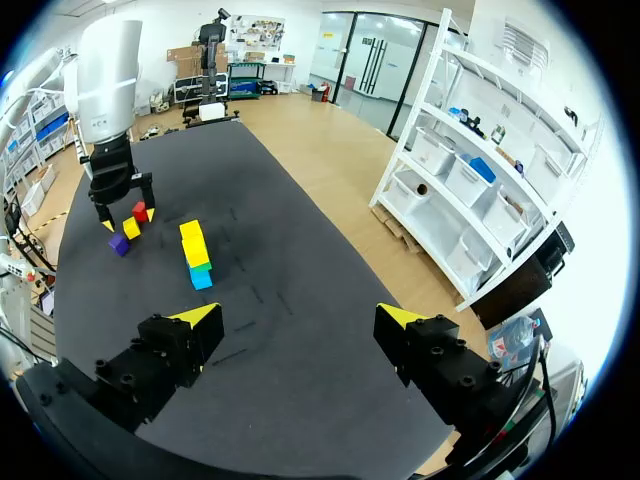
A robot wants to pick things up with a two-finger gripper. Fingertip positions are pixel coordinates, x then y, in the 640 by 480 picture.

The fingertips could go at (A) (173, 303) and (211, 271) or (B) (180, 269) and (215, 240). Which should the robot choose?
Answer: B

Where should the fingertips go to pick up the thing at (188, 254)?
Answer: [[180, 254], [213, 247]]

